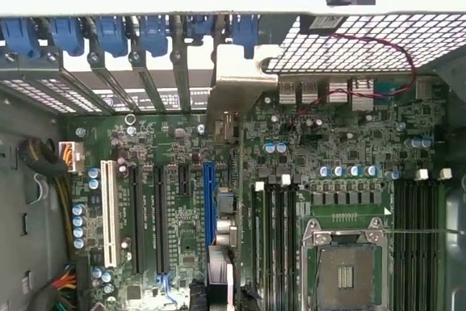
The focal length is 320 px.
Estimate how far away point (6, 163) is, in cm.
19.0
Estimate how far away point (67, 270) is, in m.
0.240
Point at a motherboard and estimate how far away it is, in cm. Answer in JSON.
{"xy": [323, 199], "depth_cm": 26.8}
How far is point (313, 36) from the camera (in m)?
0.168
